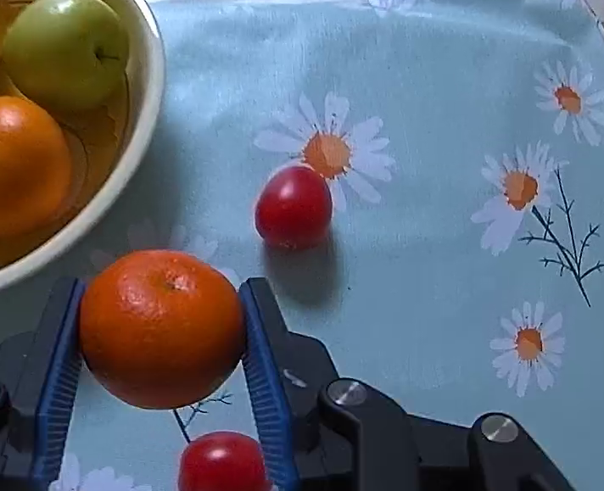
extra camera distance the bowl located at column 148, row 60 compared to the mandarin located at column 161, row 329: 102 mm
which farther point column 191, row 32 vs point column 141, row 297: point column 191, row 32
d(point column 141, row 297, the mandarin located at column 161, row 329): 8 mm
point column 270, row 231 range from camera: 202 mm
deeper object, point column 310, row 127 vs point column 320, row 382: point column 310, row 127
